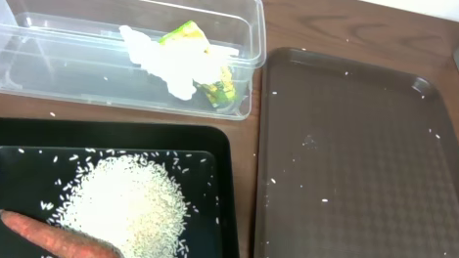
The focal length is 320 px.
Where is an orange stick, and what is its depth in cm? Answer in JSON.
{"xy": [62, 239], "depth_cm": 29.2}
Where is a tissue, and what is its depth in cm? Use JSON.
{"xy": [169, 64], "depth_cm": 34.2}
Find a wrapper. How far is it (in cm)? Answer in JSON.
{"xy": [186, 35], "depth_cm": 41.6}
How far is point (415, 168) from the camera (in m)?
0.45
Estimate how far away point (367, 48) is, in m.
0.55
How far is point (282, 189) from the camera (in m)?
0.39
